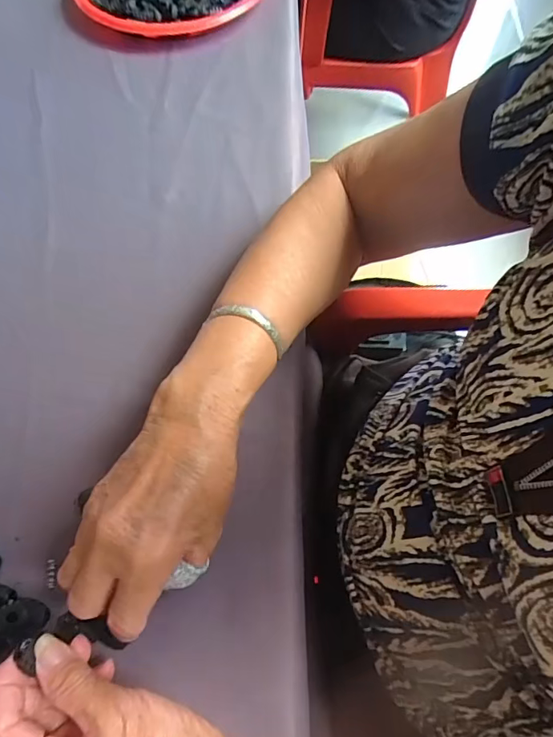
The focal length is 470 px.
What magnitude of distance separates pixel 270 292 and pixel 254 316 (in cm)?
2.2

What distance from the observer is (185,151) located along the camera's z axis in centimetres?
47.7

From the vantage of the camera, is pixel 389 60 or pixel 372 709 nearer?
pixel 372 709

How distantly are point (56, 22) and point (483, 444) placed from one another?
640 millimetres

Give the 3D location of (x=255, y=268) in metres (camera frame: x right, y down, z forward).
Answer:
(-0.015, -0.064, 0.315)

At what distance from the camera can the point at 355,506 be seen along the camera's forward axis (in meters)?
0.317

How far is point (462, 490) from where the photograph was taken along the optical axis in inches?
10.54

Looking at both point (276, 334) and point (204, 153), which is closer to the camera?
point (276, 334)

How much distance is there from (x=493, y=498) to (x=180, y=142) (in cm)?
42.9

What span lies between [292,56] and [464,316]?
34.4 cm

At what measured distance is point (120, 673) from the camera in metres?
0.258

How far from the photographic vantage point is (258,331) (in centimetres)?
28.9

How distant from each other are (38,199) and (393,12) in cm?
66.4

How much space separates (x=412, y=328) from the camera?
0.430m

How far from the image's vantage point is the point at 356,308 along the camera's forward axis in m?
0.420

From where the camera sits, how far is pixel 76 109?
482 millimetres

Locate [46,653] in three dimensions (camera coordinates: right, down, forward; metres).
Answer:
(-0.121, 0.150, 0.227)

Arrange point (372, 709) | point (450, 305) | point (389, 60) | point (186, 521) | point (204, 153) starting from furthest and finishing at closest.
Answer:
point (389, 60), point (204, 153), point (450, 305), point (372, 709), point (186, 521)

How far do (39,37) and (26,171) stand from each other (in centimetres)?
19.6

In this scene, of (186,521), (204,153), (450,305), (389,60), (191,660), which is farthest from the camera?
(389,60)

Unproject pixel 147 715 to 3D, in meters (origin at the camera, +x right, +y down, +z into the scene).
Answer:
(-0.064, 0.172, 0.212)

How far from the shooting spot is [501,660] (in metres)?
0.251

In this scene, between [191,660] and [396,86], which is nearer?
[191,660]
